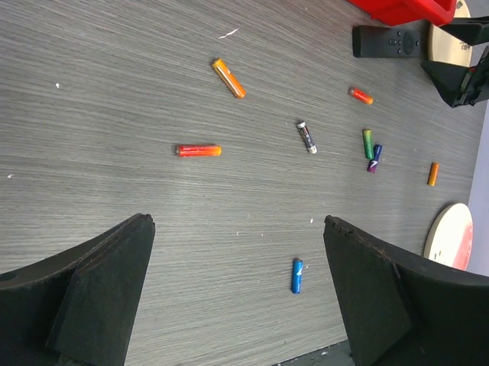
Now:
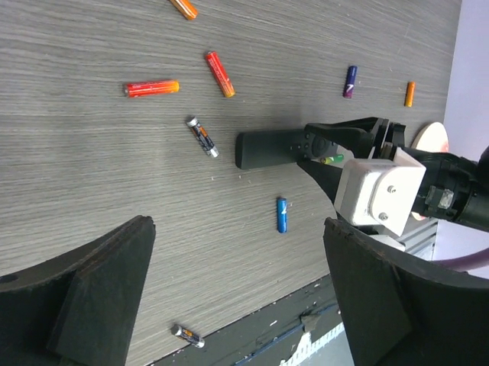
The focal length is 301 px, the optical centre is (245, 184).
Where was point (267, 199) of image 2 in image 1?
[285, 259]
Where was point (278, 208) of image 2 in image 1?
[294, 269]
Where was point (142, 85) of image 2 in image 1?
[191, 147]
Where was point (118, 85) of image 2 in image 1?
[171, 146]
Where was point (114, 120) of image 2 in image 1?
[163, 173]
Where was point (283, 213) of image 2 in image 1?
[298, 274]
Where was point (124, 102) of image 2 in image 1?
[174, 160]
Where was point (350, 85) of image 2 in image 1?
[374, 162]
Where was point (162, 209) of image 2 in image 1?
[188, 255]
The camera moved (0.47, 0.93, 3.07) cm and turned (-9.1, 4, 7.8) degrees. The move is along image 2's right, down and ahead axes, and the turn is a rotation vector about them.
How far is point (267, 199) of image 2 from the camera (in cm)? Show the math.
In image 1: (285, 259)
Lens distortion: small
Corrected for the turn = (285, 259) rotated by (9.1, -4, -7.8) degrees = (269, 205)
Parallax in y = 205 - 199 = 6 px, too small to triangulate
Depth ≈ 35.1 cm
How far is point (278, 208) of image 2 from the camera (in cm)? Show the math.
In image 1: (294, 269)
Lens distortion: small
Corrected for the turn = (294, 269) rotated by (9.1, -4, -7.8) degrees = (279, 213)
Parallax in y = 213 - 208 = 5 px, too small to triangulate
Depth ≈ 36.0 cm
